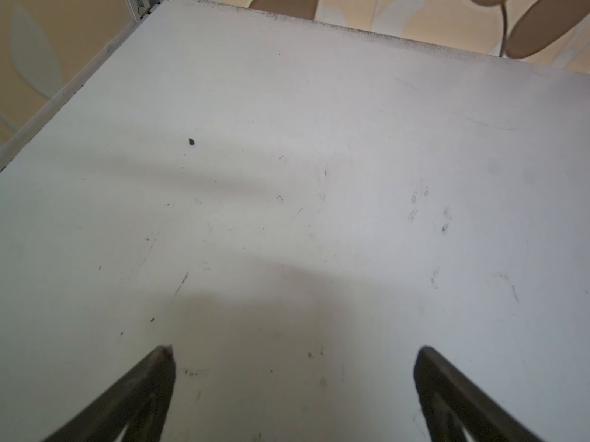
What depth does the camera see the point at x=401, y=336 at?
I'd estimate 6 in.
What's the z-distance of the point at x=81, y=15 from the camera?
10 in, roughly.
Is the point at x=76, y=361 more remote from the camera than the point at x=334, y=56? Answer yes or no.
No.
The point at x=367, y=424 is less than 2.4 in from camera, true? Answer yes or no.
No.
